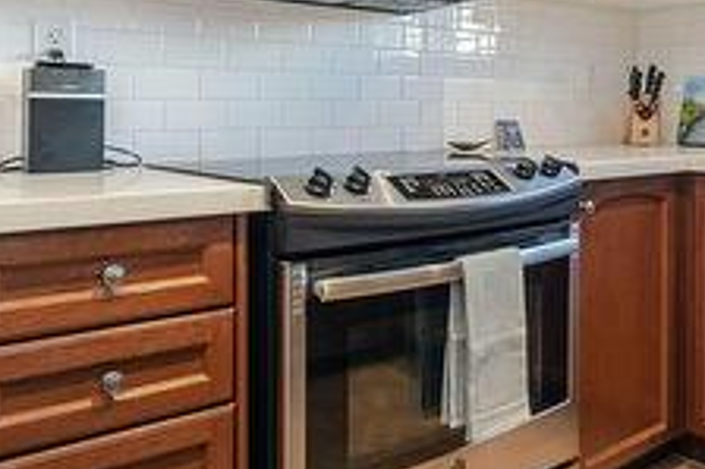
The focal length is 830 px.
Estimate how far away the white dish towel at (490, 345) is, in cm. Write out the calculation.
Edge pixels: (480, 253), (485, 440)
Actual size ~ 38.4 cm
Apparent size = sqrt((485 - 480)**2 + (440 - 253)**2) = 187 px
Distance = focal length * actual size / apparent size = 830 * 38.4 / 187 = 170.4 cm
